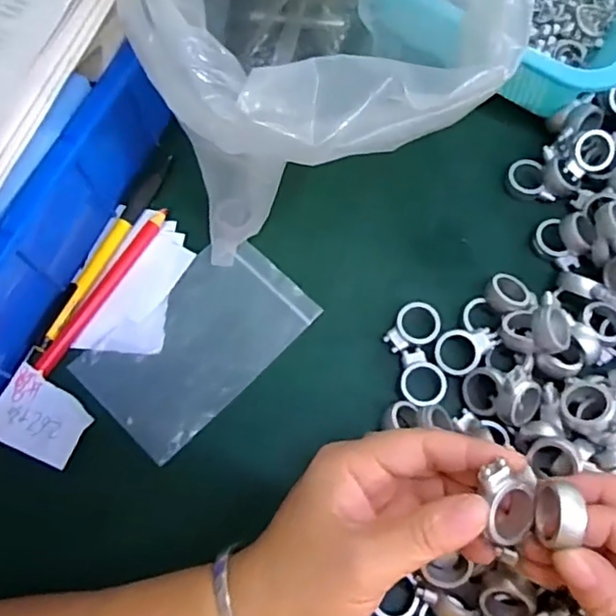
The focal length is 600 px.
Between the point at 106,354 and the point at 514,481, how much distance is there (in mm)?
236

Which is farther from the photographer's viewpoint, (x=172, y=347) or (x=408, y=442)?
(x=172, y=347)

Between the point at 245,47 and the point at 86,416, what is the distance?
248 mm

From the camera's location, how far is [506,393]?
31.2 centimetres

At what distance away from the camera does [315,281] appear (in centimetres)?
37.2

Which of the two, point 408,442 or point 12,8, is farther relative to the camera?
point 12,8

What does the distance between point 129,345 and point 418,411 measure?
0.170 m

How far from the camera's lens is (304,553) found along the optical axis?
235mm

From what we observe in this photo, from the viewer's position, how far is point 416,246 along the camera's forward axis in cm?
38.0

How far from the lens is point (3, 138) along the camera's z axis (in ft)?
0.894

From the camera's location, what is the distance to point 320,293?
0.368 m

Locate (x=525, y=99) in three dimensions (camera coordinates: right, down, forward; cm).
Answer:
(14.6, -13.9, 38.8)

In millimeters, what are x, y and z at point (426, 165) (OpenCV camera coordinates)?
(82, -98, 401)

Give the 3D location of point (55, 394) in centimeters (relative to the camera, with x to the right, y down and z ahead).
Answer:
(-13.7, 4.7, 34.4)

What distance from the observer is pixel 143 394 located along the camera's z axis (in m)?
0.350

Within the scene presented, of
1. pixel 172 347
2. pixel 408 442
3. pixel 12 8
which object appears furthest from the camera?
pixel 172 347

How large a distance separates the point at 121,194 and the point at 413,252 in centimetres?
18.7

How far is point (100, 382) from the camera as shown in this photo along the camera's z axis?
0.352 m

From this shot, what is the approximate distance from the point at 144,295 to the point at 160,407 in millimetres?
67

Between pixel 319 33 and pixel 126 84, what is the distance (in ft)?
0.432

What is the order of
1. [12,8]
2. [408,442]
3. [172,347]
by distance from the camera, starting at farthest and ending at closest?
[172,347]
[12,8]
[408,442]

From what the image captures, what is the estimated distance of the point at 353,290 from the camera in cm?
36.9

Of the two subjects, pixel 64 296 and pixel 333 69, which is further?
pixel 64 296
